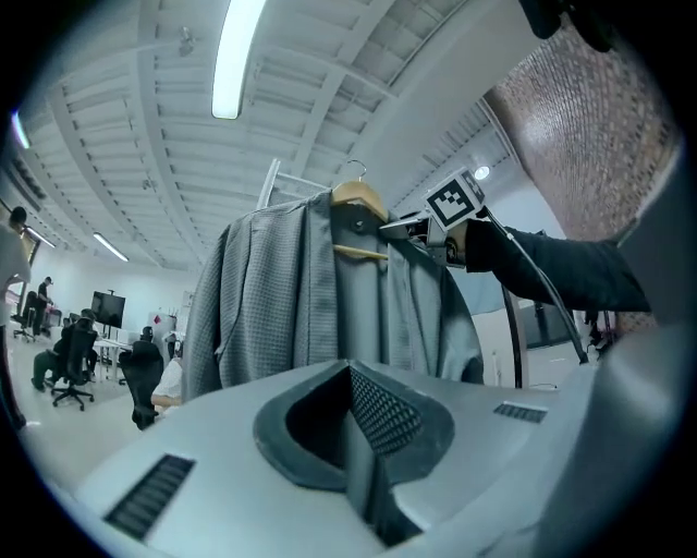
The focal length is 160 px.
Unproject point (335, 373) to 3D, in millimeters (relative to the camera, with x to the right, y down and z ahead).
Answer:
(-7, 57, 89)

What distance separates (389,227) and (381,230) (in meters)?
0.02

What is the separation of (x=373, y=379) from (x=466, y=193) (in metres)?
0.24

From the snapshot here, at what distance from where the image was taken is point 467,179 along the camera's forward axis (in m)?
0.17

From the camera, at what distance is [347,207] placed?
0.31m

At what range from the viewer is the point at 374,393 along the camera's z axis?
0.246 ft

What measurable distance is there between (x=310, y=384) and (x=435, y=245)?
0.864 ft

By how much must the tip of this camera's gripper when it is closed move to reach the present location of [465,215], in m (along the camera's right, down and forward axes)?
(0.150, -0.137, 0.077)

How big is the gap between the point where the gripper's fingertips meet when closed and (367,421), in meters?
0.04

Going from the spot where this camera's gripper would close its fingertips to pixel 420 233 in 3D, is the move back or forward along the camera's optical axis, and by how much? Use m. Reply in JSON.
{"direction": "forward", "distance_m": 0.155}

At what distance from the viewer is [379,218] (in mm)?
323

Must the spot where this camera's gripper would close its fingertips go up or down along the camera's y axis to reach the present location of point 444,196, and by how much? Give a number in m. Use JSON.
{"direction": "up", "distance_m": 0.164}

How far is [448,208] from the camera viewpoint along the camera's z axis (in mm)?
198

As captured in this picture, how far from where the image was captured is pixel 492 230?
21.4 centimetres

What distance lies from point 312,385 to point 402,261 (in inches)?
10.65

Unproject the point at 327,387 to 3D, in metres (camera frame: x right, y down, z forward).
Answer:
(-0.012, 0.060, 0.079)

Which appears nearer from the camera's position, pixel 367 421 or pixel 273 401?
pixel 273 401

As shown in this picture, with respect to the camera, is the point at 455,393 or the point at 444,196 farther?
the point at 444,196

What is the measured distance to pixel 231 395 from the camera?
0.06 metres

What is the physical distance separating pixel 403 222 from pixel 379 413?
0.28 m

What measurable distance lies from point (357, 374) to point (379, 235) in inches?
10.80

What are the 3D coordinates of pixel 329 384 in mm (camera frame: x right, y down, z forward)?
(-11, 60, 81)

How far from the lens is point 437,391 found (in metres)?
0.06

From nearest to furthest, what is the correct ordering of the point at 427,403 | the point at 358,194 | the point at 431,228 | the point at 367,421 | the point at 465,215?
the point at 427,403
the point at 367,421
the point at 465,215
the point at 431,228
the point at 358,194

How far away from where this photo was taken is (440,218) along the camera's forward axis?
0.684ft

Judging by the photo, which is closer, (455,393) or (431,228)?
(455,393)

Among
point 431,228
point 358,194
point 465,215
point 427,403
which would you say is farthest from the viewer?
point 358,194
